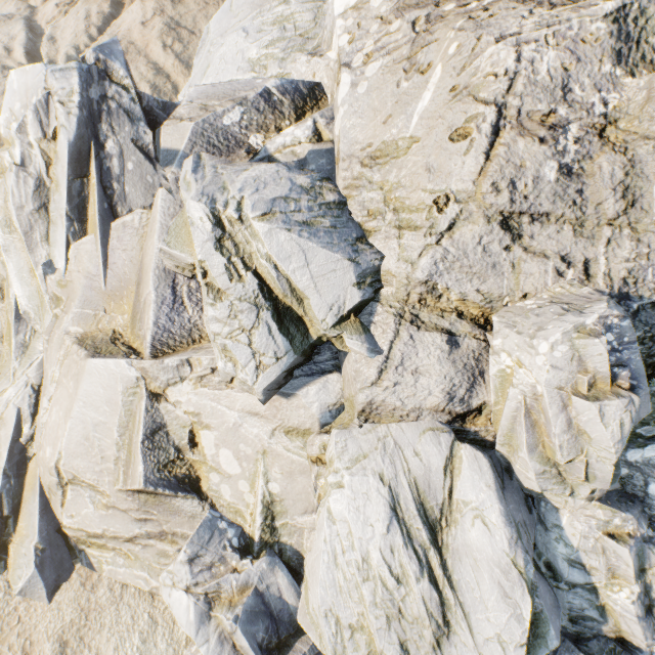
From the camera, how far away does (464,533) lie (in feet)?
23.2

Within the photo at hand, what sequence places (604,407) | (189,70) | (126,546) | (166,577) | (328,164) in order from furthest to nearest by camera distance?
(189,70)
(126,546)
(166,577)
(328,164)
(604,407)

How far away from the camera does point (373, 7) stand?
8.39m

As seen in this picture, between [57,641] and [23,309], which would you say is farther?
[23,309]

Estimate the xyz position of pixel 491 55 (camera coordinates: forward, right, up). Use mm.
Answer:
(6910, 3466, 5733)

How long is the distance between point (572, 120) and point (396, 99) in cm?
378

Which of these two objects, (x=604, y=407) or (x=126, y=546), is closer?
(x=604, y=407)

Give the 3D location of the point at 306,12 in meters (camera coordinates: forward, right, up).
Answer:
(12.43, -0.80, 11.94)

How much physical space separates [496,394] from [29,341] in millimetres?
15725

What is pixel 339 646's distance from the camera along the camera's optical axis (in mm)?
7336

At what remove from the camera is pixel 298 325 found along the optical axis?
8.27m

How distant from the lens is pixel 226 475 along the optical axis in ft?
30.7

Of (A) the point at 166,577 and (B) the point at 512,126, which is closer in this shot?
(B) the point at 512,126

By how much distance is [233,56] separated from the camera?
44.6 feet

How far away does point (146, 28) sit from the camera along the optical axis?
20.1 metres

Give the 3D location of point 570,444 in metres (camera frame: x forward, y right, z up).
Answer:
(6.26, 4.64, -2.24)

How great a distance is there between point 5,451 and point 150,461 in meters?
6.30

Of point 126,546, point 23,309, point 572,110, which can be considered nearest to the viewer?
point 572,110

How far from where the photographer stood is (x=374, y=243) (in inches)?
313

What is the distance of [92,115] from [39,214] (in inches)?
151

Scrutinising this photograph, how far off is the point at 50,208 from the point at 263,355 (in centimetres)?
924

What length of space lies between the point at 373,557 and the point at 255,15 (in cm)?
1993

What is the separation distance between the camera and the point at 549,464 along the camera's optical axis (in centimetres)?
673
